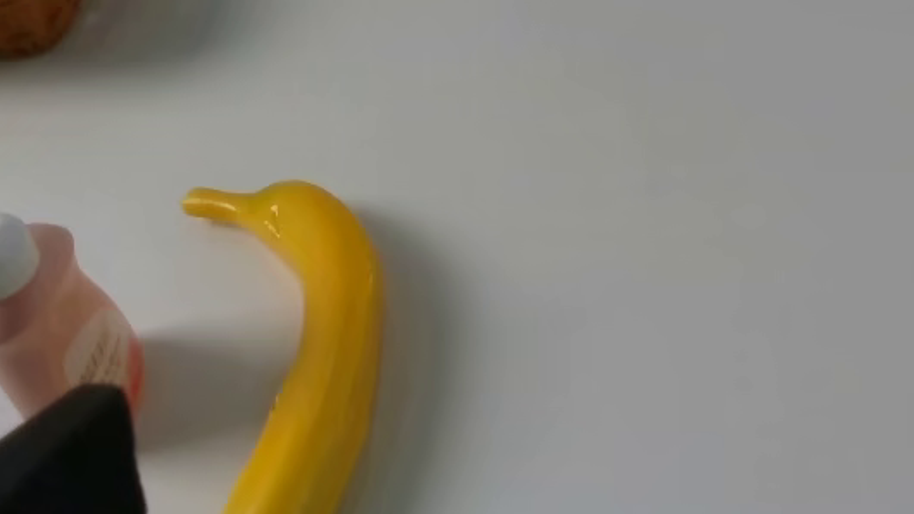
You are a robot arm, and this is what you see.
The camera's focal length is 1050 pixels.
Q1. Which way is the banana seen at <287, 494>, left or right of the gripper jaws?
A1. left

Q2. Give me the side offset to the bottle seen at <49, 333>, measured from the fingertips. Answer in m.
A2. left by 0.148

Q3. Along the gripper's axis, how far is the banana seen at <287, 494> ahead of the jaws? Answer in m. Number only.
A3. 0.182

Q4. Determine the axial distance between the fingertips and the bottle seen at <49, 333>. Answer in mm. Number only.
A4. 204

